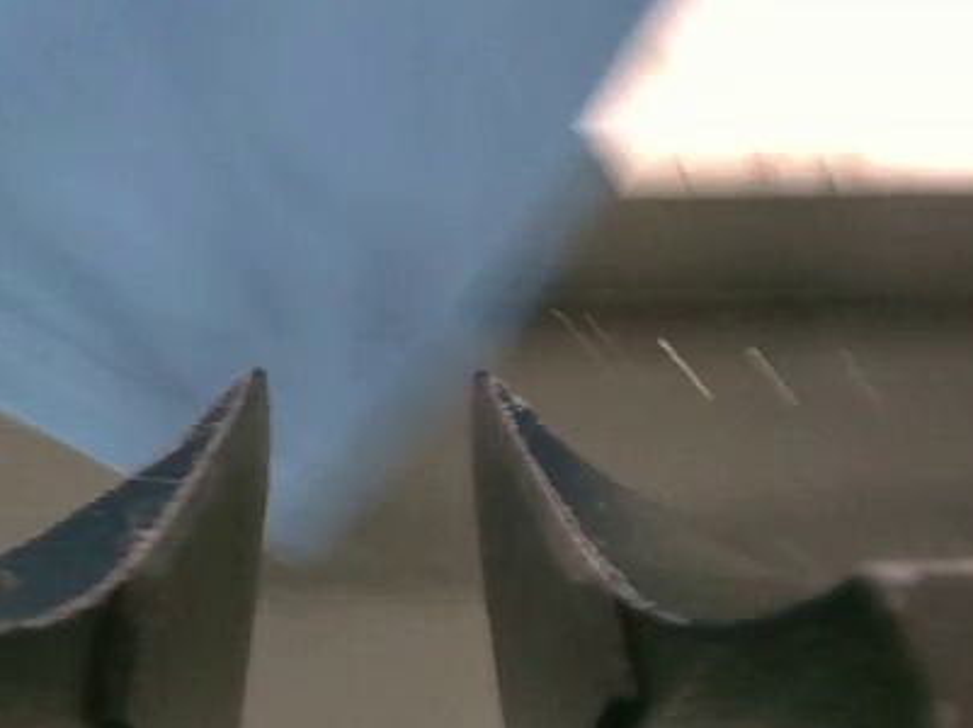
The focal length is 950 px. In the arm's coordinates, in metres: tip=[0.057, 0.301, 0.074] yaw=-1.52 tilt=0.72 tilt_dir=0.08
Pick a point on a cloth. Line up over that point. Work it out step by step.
Cloth: pixel (124, 44)
Where the gripper would land: (378, 322)
Error right in the picture ≈ -0.054 m
Error up in the picture ≈ 0.061 m
Picture right, in the arm's axes = (cos(yaw), sin(yaw)) = (cos(-1.52), sin(-1.52)) = (0.051, -0.999)
Picture up, in the arm's axes = (-sin(yaw), cos(yaw)) = (0.999, 0.051)
Move = error right × picture right + error up × picture up = -0.054 × (0.051, -0.999) + 0.061 × (0.999, 0.051) = (0.058, 0.057) m
Target = tip + move = (0.057, 0.301) + (0.058, 0.057) = (0.115, 0.358) m
Distance to move = √(0.058² + 0.057²) = 0.081 m
Lined up to begin with (within 0.02 m)? 0.081 ≥ 0.02, so no
